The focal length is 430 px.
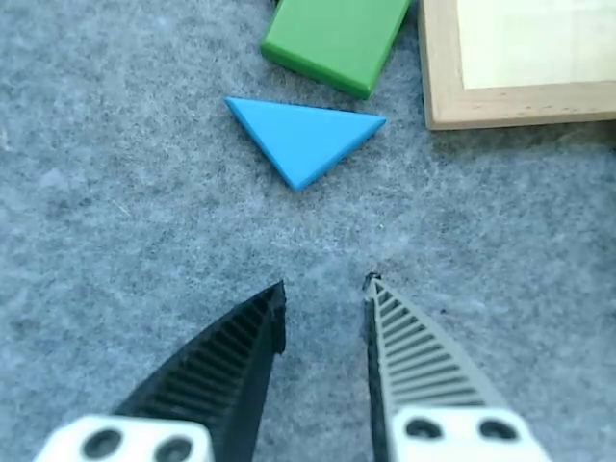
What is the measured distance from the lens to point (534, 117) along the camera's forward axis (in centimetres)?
12.2

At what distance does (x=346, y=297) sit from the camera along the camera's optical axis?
0.415ft

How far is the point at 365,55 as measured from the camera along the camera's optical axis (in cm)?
12.1

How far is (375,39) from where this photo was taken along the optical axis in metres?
0.122

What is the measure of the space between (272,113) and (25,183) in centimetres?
7.6

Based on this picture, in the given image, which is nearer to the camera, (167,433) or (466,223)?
(167,433)

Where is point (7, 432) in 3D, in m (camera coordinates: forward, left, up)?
(0.124, 0.086, -0.057)

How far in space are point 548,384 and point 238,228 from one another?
0.328 feet

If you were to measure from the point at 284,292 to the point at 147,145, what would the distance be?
0.195ft

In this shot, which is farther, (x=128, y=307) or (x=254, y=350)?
(x=128, y=307)

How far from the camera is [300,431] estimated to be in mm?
124

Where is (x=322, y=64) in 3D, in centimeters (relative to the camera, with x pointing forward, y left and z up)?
(12.1, -0.4, 4.7)

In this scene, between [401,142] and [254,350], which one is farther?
[401,142]

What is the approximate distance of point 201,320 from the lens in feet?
0.413

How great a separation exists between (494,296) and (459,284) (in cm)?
1.1

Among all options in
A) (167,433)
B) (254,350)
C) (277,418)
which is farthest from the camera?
(277,418)

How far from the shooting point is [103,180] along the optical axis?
12.9 cm

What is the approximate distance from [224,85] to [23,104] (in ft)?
0.198

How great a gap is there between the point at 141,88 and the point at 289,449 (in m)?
0.114

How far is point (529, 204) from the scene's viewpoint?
0.128m

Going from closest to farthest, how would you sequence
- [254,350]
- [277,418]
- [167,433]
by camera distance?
[167,433] < [254,350] < [277,418]

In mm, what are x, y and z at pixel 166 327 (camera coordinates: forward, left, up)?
(126, 41, -27)

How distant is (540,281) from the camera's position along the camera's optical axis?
0.127 metres
